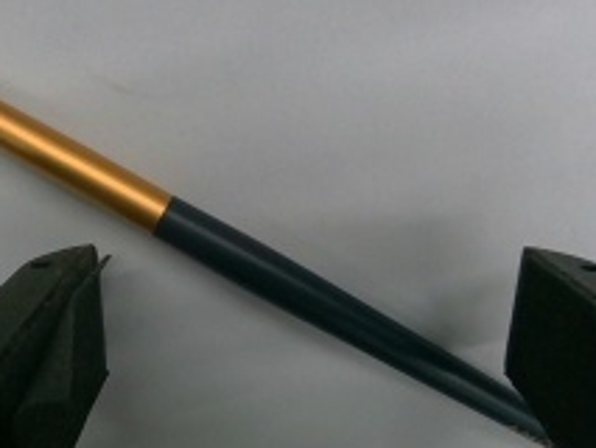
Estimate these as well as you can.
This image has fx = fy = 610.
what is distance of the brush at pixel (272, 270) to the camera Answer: 10.3 centimeters
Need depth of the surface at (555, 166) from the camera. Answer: 11.5 centimeters
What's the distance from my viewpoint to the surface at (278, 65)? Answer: 10.5 centimeters
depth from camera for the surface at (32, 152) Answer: 9.5 centimeters
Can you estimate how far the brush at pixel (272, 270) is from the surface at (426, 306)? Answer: 3.0 centimeters
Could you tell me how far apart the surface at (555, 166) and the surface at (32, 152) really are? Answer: 9.1 centimeters
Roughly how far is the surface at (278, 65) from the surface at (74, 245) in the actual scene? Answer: 4.6 centimeters
